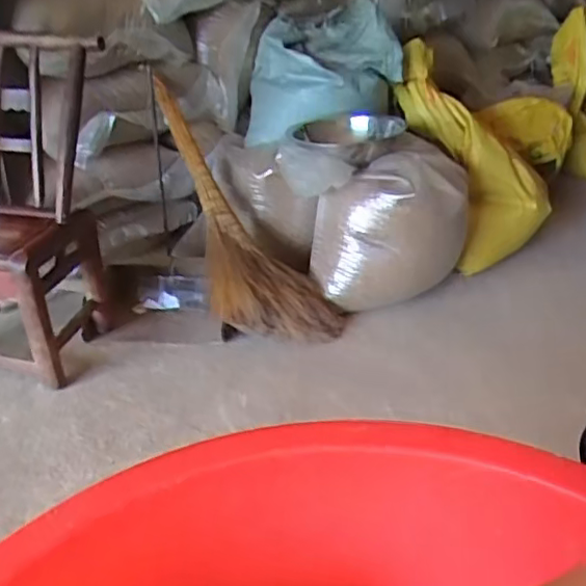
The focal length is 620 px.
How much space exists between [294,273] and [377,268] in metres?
0.193

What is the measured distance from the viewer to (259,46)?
161.4cm

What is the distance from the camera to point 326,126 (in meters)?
1.610

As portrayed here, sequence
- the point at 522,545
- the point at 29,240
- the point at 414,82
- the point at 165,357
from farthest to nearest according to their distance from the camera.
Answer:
1. the point at 414,82
2. the point at 165,357
3. the point at 29,240
4. the point at 522,545

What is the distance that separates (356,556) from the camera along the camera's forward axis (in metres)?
0.437

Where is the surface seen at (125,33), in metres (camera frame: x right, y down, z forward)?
(-0.368, -0.569, 1.371)

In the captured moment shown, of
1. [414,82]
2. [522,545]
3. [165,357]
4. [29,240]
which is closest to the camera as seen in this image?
[522,545]

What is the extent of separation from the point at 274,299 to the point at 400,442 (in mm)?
986

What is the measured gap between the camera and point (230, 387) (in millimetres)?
1245

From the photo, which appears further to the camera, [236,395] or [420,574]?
[236,395]

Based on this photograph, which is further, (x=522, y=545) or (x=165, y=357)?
(x=165, y=357)

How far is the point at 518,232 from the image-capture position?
5.751 ft

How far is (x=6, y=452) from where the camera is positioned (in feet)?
3.682

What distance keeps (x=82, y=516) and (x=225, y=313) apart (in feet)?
3.228

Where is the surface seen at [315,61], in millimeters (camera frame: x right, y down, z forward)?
(57, -590, 1593)

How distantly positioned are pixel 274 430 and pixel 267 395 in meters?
0.817

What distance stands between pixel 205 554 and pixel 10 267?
83.5cm

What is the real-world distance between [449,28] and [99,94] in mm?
1326

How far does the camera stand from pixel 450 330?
1.504 m

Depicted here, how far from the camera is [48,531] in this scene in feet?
1.233

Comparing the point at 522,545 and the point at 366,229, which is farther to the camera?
the point at 366,229

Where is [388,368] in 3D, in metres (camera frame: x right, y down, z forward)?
(0.210, 0.167, 1.382)

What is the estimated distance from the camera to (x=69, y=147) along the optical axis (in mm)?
1212
